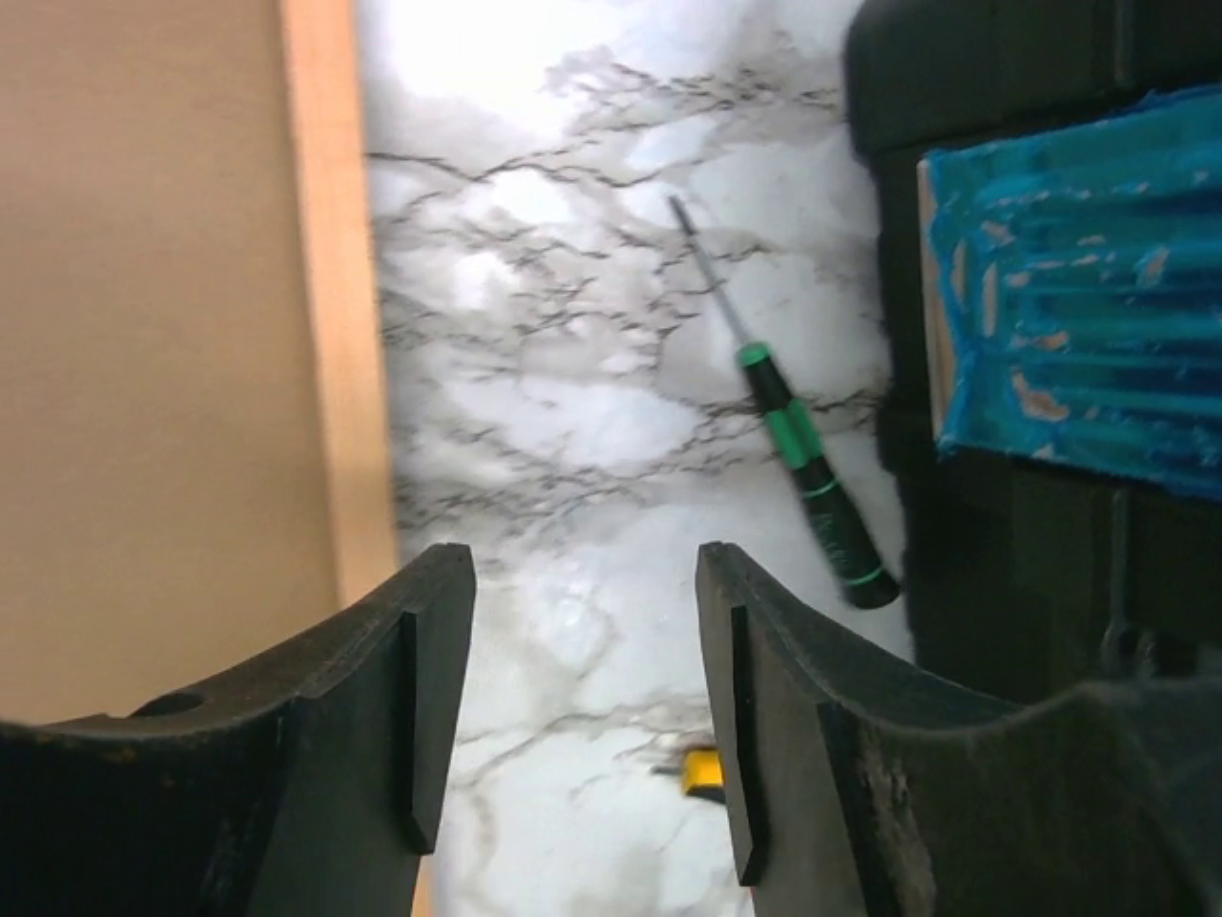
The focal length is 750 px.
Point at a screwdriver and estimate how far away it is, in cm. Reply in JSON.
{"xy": [867, 587], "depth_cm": 24.9}
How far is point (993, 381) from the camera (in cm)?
16.0
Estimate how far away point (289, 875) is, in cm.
6.8
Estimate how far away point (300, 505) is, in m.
0.187
